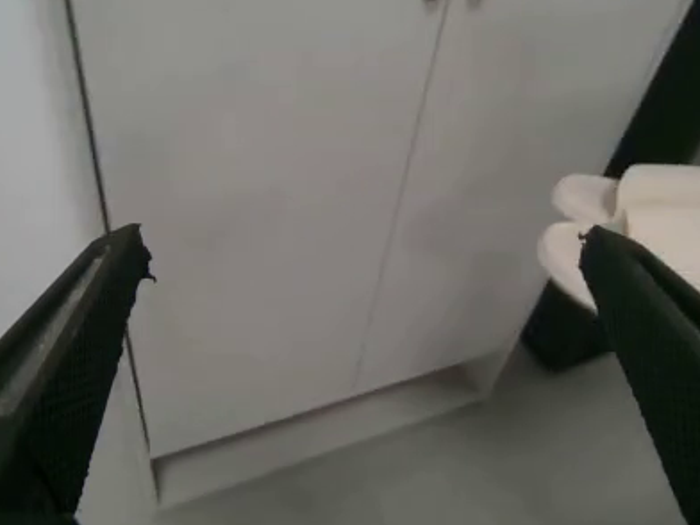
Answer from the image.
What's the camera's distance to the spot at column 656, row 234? approx. 270 mm
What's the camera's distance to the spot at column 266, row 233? approx. 395 mm
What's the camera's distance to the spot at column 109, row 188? approx. 306 mm
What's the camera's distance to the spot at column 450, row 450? approx. 772 mm
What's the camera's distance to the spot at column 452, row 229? approx. 506 mm
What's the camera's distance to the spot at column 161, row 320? approx. 396 mm
